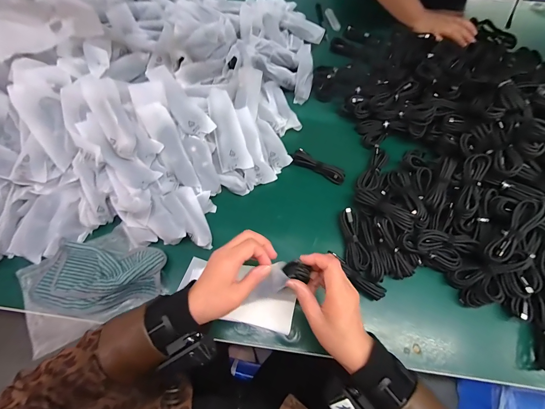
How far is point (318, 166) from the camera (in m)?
0.524
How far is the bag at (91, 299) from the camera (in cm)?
43.3
